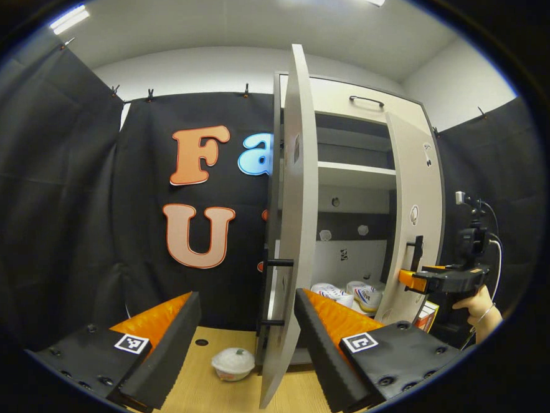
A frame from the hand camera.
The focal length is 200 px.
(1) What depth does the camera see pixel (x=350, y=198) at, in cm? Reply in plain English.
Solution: In this image, the depth of pixel (x=350, y=198) is roughly 76.4 centimeters.
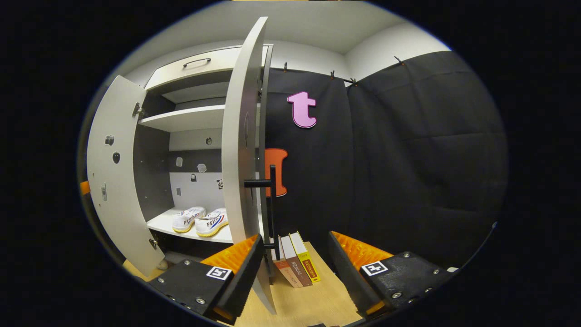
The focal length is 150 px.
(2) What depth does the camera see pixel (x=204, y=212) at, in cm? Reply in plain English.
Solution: In this image, the depth of pixel (x=204, y=212) is roughly 55.4 centimeters.
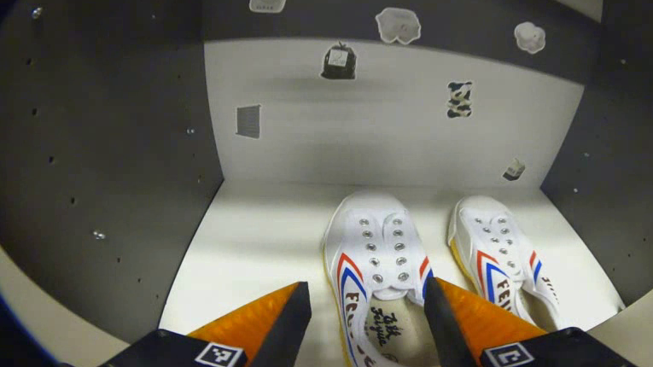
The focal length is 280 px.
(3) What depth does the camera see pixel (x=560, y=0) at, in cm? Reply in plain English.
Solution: In this image, the depth of pixel (x=560, y=0) is roughly 15.9 centimeters.
